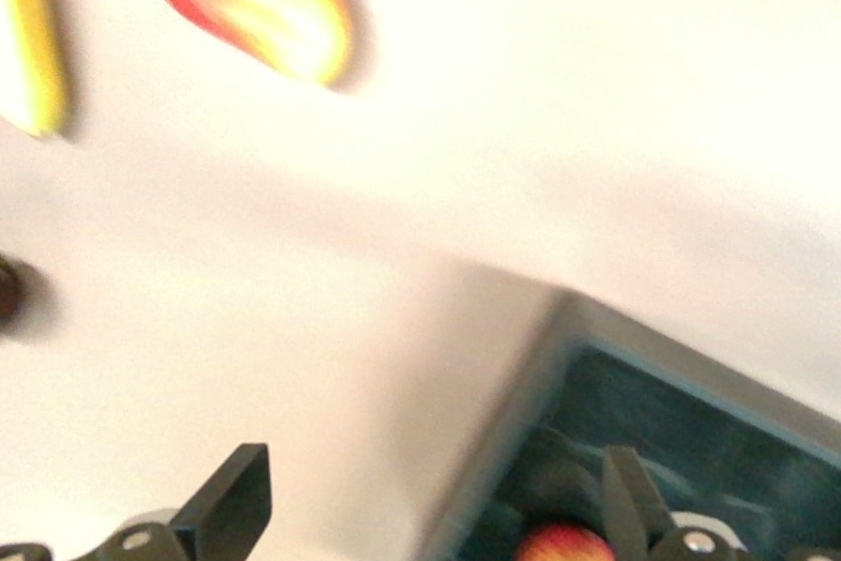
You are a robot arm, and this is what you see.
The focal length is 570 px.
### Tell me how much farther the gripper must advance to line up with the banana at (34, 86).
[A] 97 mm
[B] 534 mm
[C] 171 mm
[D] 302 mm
C

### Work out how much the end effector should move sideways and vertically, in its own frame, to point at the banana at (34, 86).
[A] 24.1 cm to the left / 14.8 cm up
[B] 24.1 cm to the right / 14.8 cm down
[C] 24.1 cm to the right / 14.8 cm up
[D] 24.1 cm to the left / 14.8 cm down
A

